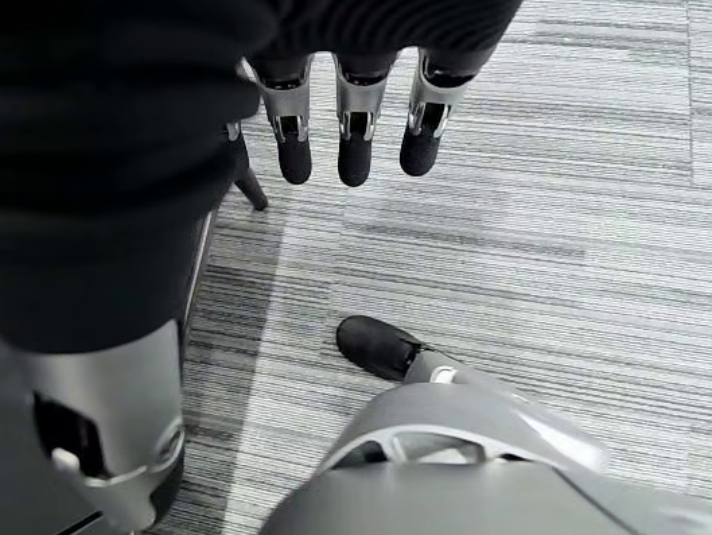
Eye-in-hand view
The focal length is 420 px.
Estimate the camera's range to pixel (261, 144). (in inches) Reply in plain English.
The distance from the camera to pixel (261, 144) is 25 in.
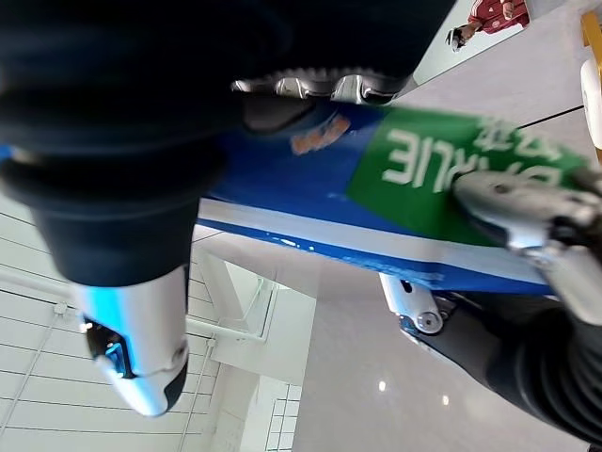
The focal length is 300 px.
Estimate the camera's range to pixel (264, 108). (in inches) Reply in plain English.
The distance from the camera to pixel (264, 108) is 4 in.
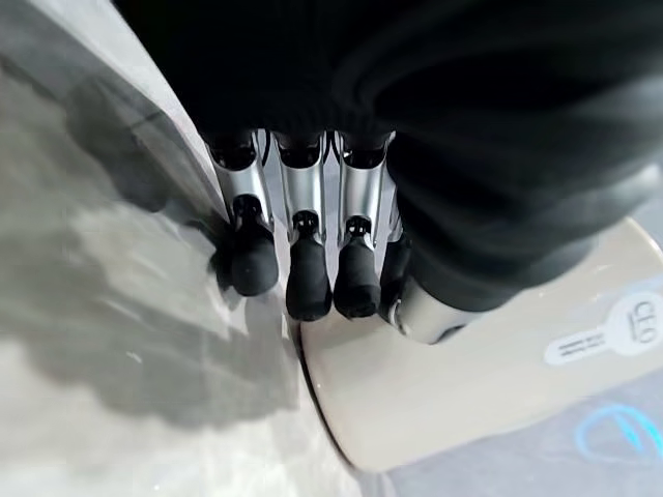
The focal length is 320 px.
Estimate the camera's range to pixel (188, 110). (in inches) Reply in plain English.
The distance from the camera to pixel (188, 110) is 3 in.
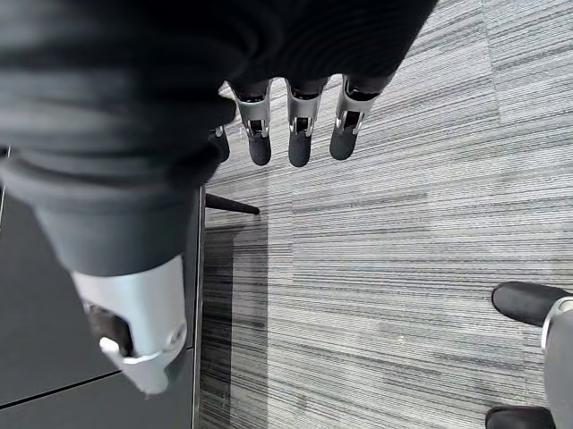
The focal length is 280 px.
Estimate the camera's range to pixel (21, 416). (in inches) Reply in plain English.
The distance from the camera to pixel (21, 416) is 14 in.
